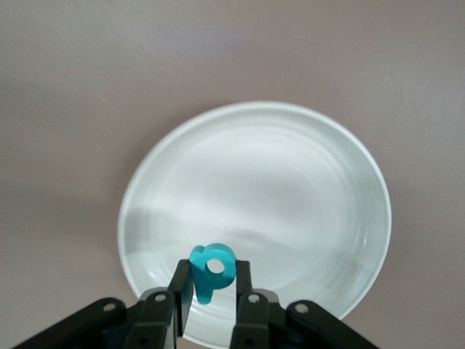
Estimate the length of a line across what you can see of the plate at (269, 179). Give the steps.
Real span: about 18.9 cm
Opposite edges: (126, 189), (390, 219)
Span in the image = sqrt((390 - 126)^2 + (219 - 189)^2) = 266 px
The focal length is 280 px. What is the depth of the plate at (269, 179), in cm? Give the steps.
Depth = focal length * real span / span in the image = 280 * 18.9 / 266 = 19.9 cm
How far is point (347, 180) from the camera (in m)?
0.21
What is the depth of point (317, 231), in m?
0.23
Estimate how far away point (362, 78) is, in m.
0.21
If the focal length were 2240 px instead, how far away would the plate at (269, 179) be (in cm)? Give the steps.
Depth = focal length * real span / span in the image = 2240 * 18.9 / 266 = 159.2 cm
